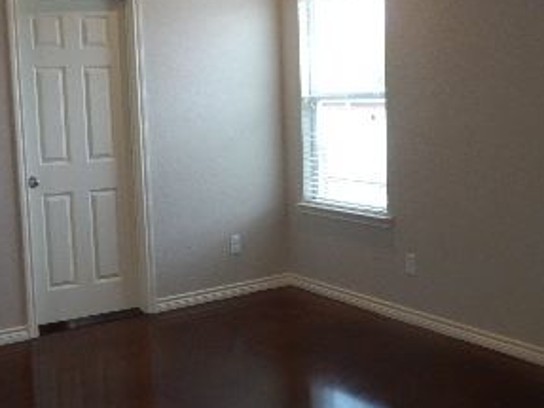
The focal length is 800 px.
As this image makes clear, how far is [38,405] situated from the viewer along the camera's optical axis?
12.4 ft

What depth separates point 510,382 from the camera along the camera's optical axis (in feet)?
12.5

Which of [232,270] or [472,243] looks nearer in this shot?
[472,243]

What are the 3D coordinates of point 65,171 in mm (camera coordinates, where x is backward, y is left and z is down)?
(-4946, 1266, -200)

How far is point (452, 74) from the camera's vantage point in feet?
14.0

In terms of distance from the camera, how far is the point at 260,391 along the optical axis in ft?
12.5

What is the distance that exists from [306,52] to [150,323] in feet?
6.72

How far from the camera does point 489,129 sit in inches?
162

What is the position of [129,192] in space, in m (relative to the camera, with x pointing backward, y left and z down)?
(-5.16, 0.91, -0.08)

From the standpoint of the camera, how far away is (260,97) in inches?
218

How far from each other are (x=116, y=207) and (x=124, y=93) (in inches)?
28.6

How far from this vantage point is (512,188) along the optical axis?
404cm

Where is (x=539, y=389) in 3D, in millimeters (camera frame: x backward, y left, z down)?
(-3699, -1222, 846)

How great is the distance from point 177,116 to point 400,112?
1.46 metres

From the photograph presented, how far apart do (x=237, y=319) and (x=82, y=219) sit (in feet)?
3.77

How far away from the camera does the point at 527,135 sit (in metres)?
3.92

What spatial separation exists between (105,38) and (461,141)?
2.29 metres

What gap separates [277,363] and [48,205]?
1.76 metres

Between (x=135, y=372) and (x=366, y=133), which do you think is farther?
(x=366, y=133)

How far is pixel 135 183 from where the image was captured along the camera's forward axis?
5.11 m

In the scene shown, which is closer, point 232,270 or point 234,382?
point 234,382
